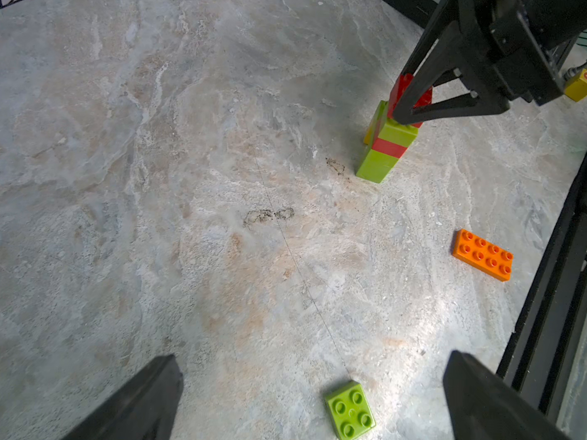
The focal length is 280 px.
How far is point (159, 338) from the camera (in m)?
0.251
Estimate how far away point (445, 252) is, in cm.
31.9
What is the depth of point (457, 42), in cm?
18.1
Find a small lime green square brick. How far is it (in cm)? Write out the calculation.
Pixel: (351, 411)
Edge pixels: (332, 419), (369, 405)
Span in the image = √((369 - 332)² + (419 - 405)²) = 40 px
True span ≈ 3.4 cm
Distance from the camera = focal length · true span / span in the image = 280 · 3.4 / 40 = 23.8 cm
